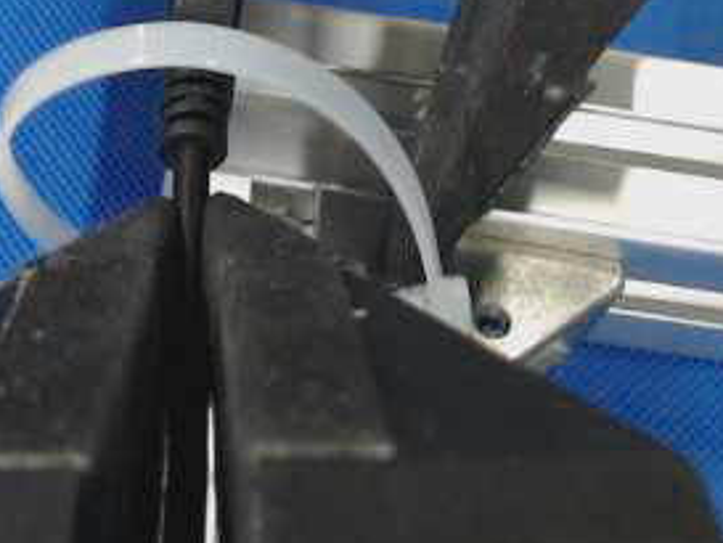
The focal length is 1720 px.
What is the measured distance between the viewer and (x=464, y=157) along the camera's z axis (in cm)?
15.3

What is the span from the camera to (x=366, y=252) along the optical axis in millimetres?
194

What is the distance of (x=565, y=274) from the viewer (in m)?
0.21

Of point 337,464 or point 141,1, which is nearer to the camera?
point 337,464

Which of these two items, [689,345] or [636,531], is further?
[689,345]

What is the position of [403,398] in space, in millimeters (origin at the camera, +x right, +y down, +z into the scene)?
(2, 7, 103)

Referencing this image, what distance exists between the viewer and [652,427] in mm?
227

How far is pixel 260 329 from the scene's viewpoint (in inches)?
4.53

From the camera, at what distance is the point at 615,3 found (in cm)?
14.3

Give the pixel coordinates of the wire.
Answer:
(202, 86)

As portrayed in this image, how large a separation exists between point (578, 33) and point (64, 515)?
0.07 meters

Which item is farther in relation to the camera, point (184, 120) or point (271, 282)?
point (184, 120)

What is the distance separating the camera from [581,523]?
87mm

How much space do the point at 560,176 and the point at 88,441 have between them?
12.0cm

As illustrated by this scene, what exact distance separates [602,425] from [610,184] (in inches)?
4.38

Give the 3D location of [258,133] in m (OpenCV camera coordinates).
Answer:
(-0.012, -0.016, 0.198)

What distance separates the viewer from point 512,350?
0.20 metres

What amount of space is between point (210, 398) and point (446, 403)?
3.5 cm
